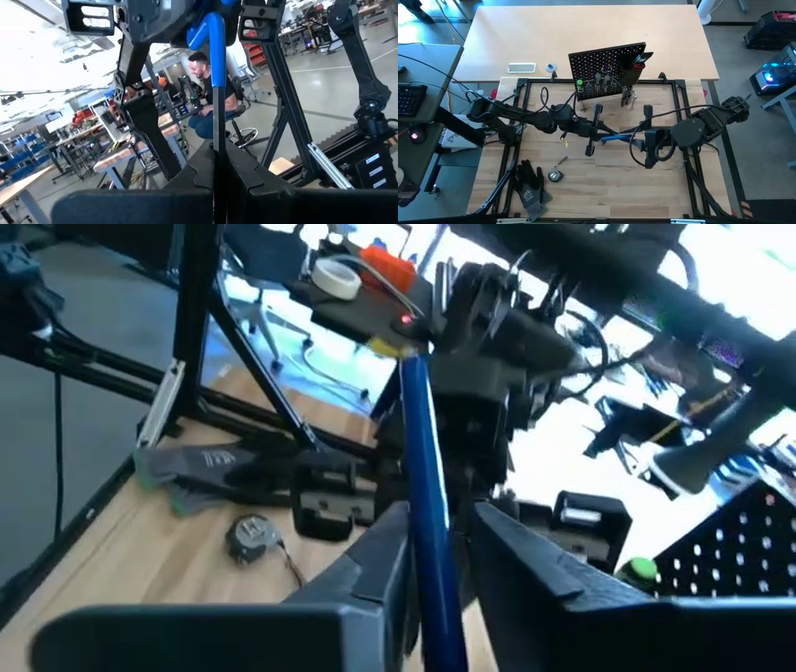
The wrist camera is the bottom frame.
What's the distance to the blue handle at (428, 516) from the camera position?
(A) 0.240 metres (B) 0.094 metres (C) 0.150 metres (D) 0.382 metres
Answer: B
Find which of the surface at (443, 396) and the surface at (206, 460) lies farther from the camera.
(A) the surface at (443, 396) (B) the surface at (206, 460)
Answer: B
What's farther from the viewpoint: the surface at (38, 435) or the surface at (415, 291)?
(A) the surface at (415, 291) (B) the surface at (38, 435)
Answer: B
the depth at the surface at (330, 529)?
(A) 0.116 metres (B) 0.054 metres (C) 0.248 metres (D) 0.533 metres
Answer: C
